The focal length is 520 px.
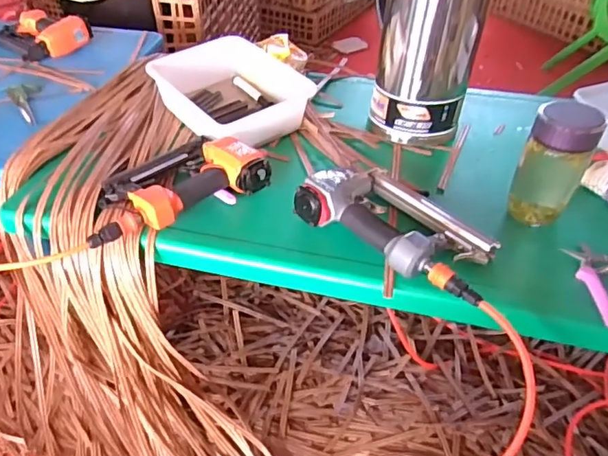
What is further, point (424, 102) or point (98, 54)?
point (98, 54)

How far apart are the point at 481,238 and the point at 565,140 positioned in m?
0.156

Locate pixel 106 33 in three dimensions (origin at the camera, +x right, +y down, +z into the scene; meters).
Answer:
(-0.469, -0.452, 1.208)

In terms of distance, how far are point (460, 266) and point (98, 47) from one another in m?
0.953

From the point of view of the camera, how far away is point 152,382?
82.4 centimetres

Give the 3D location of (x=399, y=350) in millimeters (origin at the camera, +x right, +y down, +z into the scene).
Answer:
(206, 278, 1176)

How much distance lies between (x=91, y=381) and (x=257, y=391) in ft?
1.115

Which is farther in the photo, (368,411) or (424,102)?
(368,411)

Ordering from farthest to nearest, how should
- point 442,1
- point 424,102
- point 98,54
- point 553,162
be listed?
point 98,54, point 424,102, point 442,1, point 553,162

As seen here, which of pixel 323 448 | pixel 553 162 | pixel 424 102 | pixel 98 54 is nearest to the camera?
pixel 553 162

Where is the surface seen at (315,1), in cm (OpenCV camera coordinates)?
(3.3, -98.2, 237.1)

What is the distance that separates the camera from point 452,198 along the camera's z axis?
0.829 metres

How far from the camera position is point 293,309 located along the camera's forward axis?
127.6cm

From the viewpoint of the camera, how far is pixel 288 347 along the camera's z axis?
1.156m

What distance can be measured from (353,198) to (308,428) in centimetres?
52.4

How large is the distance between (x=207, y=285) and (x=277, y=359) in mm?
314

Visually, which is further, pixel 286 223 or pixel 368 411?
pixel 368 411

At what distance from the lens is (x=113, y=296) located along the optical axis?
2.424 feet

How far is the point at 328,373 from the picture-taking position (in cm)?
111.2

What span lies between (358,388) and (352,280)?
1.538ft

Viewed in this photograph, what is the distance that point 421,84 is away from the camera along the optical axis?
89.3cm

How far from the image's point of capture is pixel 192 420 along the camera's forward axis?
0.910 m

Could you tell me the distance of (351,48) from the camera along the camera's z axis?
8.235 ft
